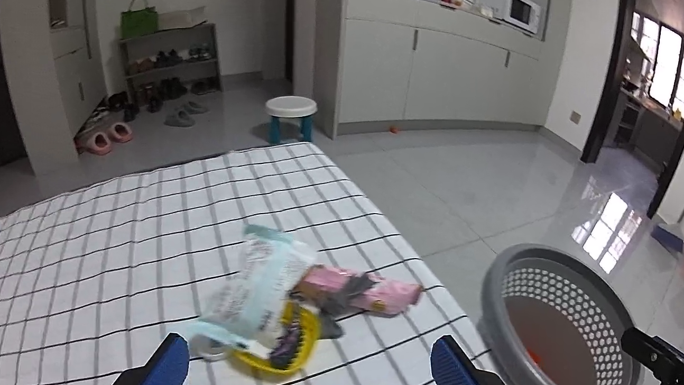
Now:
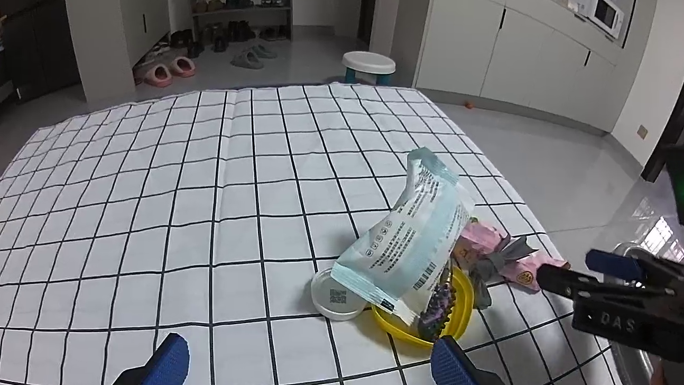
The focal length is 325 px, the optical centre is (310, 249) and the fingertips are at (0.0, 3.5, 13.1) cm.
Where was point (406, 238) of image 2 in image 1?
[244, 296]
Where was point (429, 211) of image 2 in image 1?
[261, 273]
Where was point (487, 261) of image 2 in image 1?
[331, 300]
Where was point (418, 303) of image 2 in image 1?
[269, 342]
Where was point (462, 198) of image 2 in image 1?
[301, 252]
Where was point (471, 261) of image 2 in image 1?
[321, 301]
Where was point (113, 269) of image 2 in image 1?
[64, 339]
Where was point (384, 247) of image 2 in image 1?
[228, 305]
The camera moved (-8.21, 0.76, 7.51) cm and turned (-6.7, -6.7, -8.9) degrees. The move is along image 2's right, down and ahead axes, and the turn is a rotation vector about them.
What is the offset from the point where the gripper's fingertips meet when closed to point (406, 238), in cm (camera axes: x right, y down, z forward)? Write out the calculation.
Same point in image 1: (244, 296)
Lens distortion: small
Without the rotation = (244, 296) rotated by (6.7, 6.7, 8.9) degrees = (280, 250)
Parallax in x = 280 - 406 = -126 px
Pixels from centre = 280 - 310 = -30 px
Depth = (focal length · move right - pixels from centre · move ahead) / parallax = (325 · (-8.21) - (-30) · 7.51) / (-126) = (-2668.25 - (-225.3)) / (-126) = -2442.95 / (-126) = 19.4 cm
Right of the camera ≈ 5.9 cm
Down from the camera ≈ -0.6 cm
From the fingertips = (right, down, depth) - fingertips = (5.9, -0.6, 19.4) - (0.0, 3.5, 13.1) = (5.9, -4.1, 6.3) cm
Would closing now pinch that exact spot? no
